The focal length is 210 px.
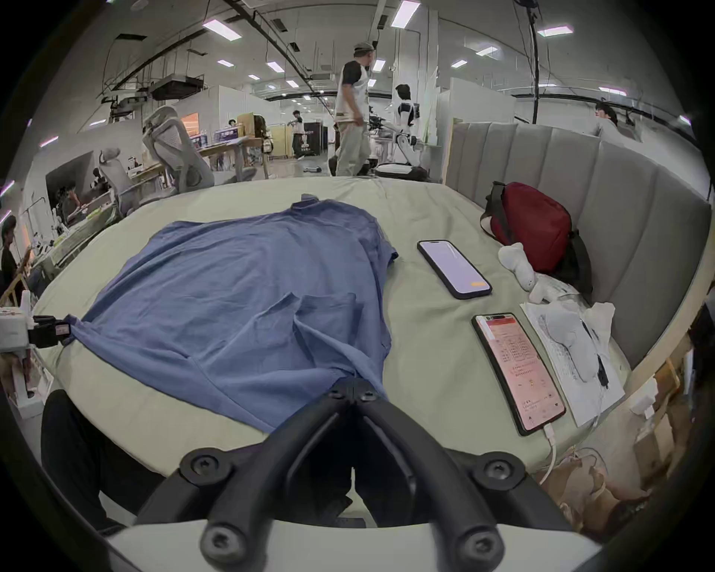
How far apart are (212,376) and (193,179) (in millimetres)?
1371

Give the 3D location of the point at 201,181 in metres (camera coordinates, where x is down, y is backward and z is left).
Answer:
(-0.642, -0.964, 0.960)

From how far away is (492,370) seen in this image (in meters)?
0.197

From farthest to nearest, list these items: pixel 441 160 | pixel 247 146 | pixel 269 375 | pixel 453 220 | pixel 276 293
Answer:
pixel 441 160 > pixel 247 146 > pixel 453 220 > pixel 276 293 > pixel 269 375

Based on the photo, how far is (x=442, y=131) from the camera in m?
2.350

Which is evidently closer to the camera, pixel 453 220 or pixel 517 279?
pixel 517 279

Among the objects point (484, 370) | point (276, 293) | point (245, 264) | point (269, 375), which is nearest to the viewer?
point (269, 375)

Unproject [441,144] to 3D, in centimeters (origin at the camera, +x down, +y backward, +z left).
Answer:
(-204.5, -246.6, -121.5)

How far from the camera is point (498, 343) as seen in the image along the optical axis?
0.218 meters

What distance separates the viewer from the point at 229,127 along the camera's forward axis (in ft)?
4.811

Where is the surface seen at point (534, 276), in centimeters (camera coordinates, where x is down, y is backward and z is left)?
(-1.8, -30.2, -32.5)

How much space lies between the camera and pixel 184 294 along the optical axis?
26.0cm

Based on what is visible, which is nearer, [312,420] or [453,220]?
[312,420]

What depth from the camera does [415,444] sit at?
55mm

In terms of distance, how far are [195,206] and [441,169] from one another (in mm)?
2970

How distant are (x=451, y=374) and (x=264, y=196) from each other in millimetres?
775

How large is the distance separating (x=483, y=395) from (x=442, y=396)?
0.047 metres

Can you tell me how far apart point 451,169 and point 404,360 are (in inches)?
39.57

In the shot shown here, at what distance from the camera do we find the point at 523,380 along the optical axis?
0.570ft

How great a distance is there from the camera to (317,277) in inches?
12.08

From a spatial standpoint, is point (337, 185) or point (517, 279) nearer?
point (517, 279)

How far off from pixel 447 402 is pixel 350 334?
0.124 metres

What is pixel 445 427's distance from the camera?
0.154 metres
